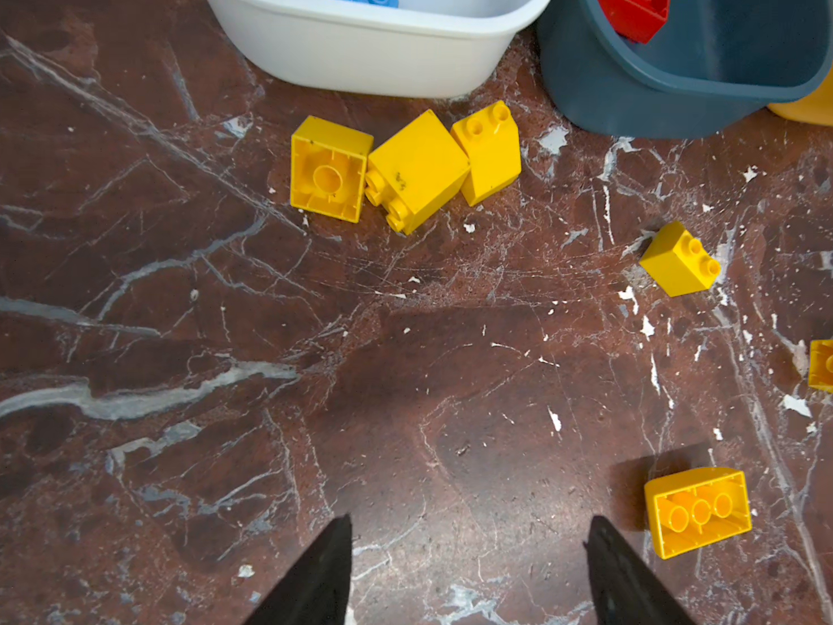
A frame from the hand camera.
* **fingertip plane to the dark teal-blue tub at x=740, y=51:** 0.240 meters
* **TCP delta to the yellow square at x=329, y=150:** left 0.060 meters, up 0.077 meters, forward 0.118 meters
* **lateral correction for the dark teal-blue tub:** right 0.182 meters
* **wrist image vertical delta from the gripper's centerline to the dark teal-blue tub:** up 0.126 meters
